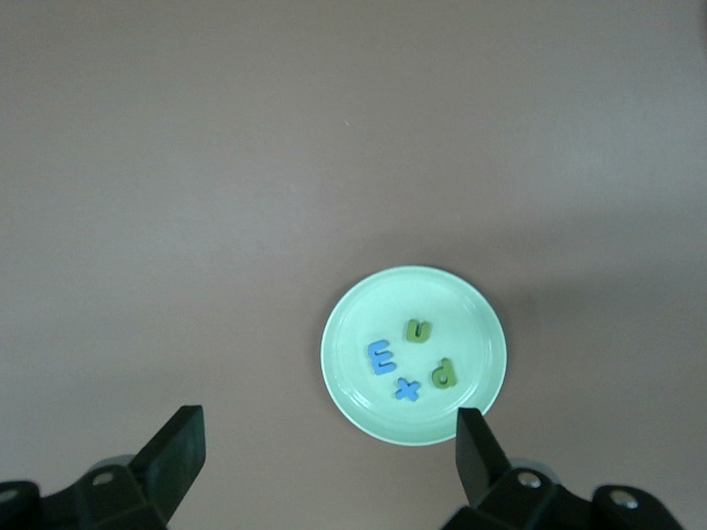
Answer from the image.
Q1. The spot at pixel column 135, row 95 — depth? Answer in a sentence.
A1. The spot at pixel column 135, row 95 is at a depth of 482 millimeters.

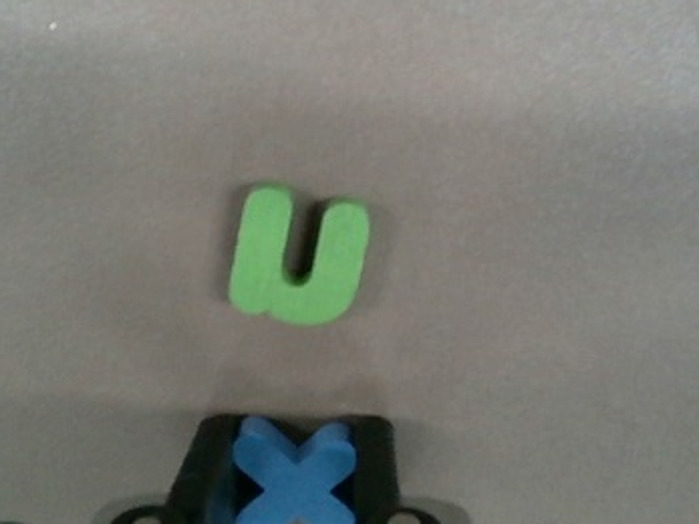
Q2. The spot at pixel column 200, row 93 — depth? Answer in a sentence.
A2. The spot at pixel column 200, row 93 is at a depth of 143 millimeters.

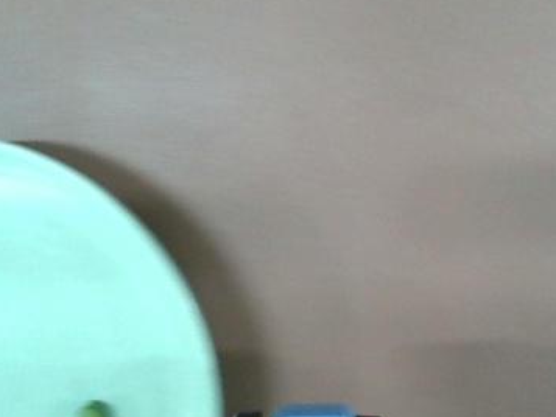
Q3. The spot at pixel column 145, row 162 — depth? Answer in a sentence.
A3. The spot at pixel column 145, row 162 is at a depth of 246 millimeters.

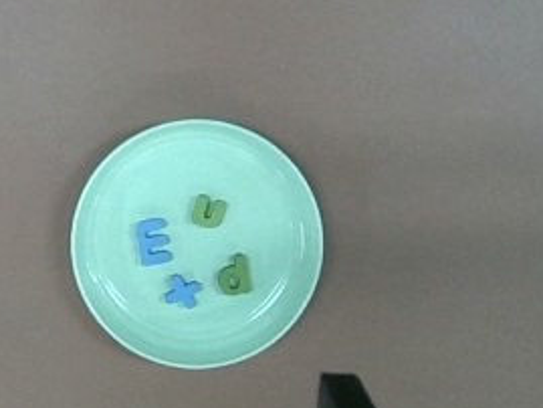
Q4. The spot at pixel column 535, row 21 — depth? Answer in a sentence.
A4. The spot at pixel column 535, row 21 is at a depth of 674 millimeters.

